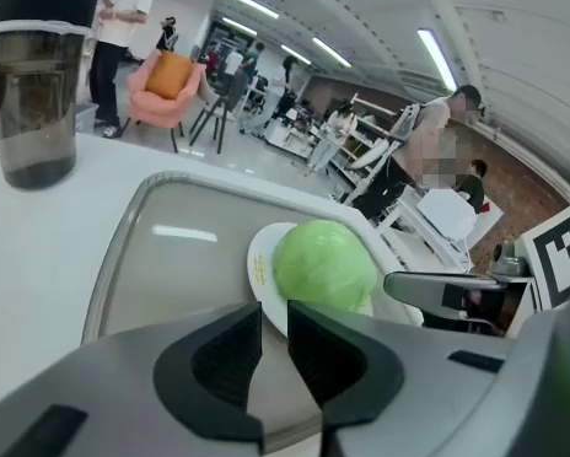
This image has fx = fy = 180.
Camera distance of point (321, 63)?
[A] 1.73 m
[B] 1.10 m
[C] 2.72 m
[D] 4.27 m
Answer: D
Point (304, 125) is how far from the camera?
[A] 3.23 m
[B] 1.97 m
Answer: A
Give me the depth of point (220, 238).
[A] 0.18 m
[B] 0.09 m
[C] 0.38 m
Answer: A
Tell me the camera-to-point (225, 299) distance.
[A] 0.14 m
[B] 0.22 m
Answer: A
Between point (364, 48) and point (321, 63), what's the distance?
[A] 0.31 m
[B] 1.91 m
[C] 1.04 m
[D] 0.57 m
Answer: B
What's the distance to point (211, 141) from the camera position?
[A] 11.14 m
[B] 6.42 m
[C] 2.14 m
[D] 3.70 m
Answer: C
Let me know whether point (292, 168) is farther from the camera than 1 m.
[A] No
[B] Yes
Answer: B
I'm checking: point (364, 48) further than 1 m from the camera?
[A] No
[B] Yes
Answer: B
